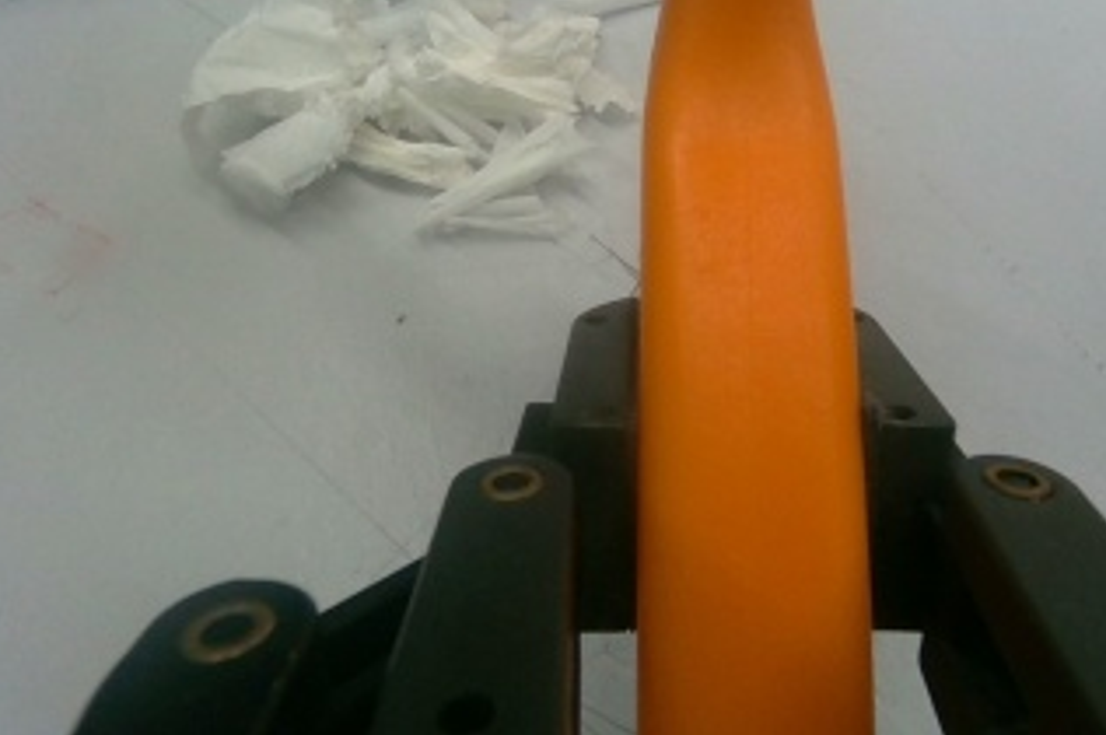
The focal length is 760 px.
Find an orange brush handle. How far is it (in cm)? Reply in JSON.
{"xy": [757, 621], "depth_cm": 7.2}
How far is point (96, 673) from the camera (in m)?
0.178
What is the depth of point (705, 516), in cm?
7.5
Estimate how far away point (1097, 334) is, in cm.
20.3
